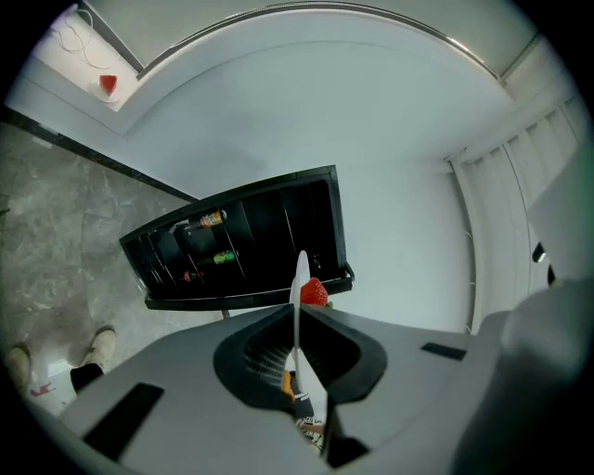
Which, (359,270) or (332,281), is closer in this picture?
(332,281)

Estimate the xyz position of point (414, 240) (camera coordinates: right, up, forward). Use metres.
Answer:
(1.020, -0.029, 1.015)

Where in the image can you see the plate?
[299,274]

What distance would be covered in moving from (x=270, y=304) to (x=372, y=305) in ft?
3.15

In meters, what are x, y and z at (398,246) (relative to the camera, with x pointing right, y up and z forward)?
(0.850, -0.075, 1.028)

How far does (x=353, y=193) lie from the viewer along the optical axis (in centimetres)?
110.4

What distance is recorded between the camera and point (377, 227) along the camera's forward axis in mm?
1061

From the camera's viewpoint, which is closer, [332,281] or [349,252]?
[332,281]

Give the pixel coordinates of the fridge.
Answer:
[270,227]

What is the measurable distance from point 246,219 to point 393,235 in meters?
1.12

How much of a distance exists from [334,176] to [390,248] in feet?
3.18

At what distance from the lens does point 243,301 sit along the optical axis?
0.47 meters

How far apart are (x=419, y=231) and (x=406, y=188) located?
0.41 m

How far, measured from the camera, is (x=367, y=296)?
3.360 feet

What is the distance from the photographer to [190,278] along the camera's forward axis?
57.0cm

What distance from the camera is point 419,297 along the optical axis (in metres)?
0.96

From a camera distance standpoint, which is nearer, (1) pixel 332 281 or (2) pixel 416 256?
(1) pixel 332 281

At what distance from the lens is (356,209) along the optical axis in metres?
1.09

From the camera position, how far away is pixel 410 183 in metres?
1.05
